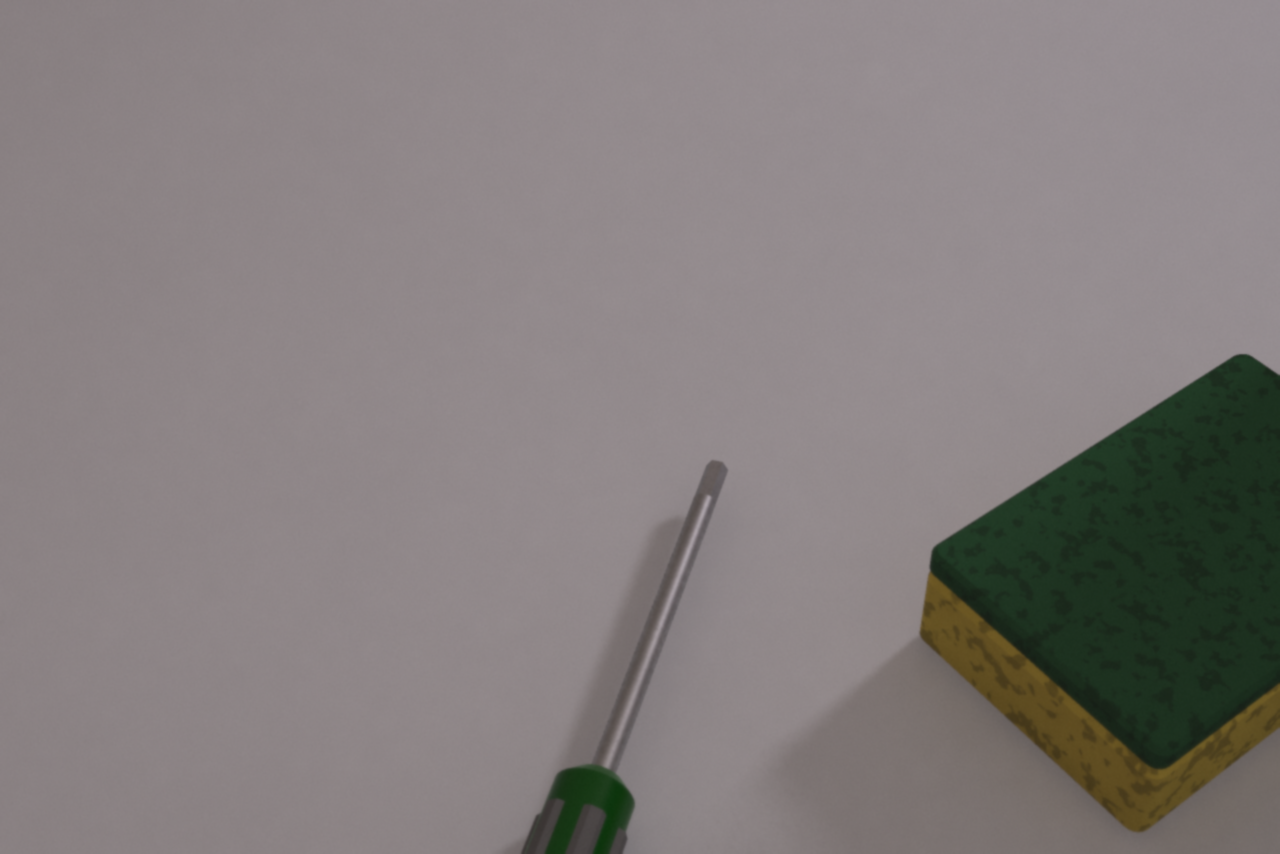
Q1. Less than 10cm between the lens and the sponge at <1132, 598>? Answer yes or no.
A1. no

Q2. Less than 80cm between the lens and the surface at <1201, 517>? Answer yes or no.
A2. yes

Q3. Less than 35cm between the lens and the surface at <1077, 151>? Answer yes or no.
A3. no

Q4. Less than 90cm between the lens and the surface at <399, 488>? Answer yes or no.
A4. yes

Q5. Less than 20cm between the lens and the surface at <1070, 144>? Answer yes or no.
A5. no

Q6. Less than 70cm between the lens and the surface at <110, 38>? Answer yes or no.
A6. yes

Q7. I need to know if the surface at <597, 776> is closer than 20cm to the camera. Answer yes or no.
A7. no

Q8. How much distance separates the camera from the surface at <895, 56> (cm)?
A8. approx. 47.9cm

